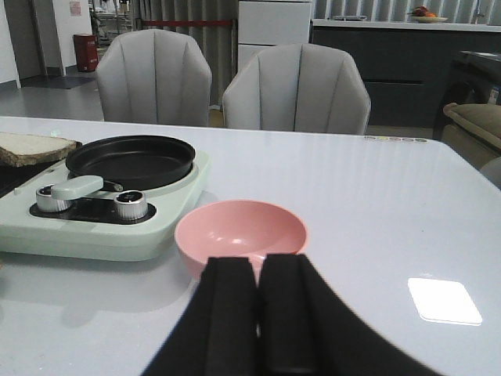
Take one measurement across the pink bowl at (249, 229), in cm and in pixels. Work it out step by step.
Physical span ≈ 12.9 cm
Edges: (176, 241), (307, 234)
Apparent span = sqrt((307 - 176)^2 + (241 - 234)^2) = 131 px
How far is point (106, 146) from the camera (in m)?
0.563
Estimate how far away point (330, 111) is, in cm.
129.0
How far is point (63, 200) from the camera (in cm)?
40.7
